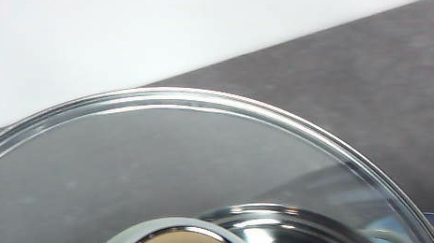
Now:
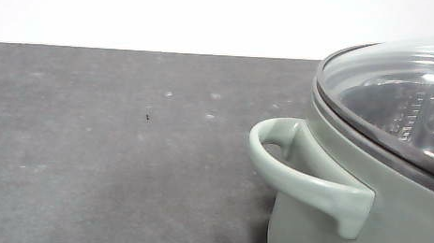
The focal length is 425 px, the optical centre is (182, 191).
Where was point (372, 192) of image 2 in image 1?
out of view
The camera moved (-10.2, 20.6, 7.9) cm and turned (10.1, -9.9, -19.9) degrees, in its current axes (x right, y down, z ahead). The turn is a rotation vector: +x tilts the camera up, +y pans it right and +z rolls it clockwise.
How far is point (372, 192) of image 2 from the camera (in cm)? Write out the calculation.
Match in image 1: out of view, so can't triangulate
Depth by eye: about 17.3 cm
